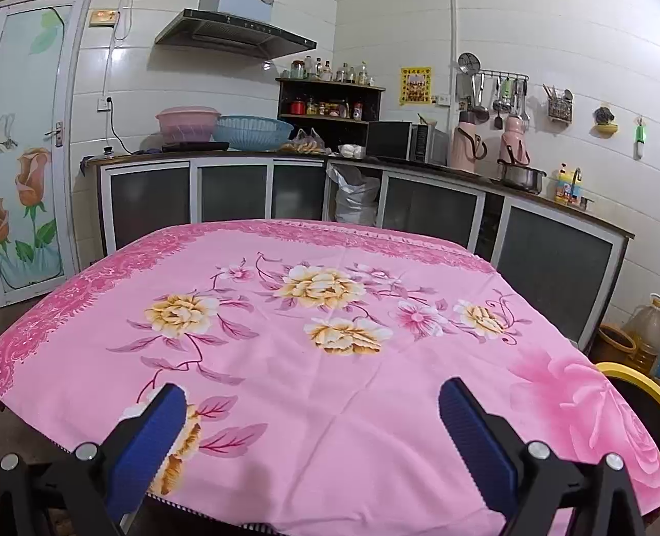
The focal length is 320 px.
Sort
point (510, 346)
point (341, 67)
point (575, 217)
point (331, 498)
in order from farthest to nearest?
point (341, 67) → point (575, 217) → point (510, 346) → point (331, 498)

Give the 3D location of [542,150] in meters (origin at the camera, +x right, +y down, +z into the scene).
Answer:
(1.309, -0.754, 1.536)

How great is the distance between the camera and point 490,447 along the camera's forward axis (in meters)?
0.069

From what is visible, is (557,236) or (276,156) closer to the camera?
(557,236)

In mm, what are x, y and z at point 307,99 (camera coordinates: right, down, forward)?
(-169, -1380, 2324)

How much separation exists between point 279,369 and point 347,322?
0.419ft

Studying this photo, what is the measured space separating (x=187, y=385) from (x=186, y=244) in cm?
40.5

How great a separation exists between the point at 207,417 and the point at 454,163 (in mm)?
1957

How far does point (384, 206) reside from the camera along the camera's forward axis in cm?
181.2

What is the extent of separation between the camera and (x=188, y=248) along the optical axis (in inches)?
22.23

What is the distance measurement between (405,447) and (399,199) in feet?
5.468

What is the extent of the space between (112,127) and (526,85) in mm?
2547

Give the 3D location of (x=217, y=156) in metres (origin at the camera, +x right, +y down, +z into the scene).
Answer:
(-0.558, -0.570, 1.458)

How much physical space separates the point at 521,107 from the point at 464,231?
1001 mm

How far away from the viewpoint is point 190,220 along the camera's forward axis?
4.826 feet

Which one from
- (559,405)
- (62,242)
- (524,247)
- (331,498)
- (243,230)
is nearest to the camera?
(331,498)

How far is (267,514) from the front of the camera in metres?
0.150

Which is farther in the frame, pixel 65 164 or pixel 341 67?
pixel 341 67

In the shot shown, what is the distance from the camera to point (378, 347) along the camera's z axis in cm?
34.0

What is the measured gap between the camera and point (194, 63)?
5.448 ft

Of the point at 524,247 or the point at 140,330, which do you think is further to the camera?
the point at 524,247

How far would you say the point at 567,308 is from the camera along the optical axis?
1.164 meters

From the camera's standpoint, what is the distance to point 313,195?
2.080 metres
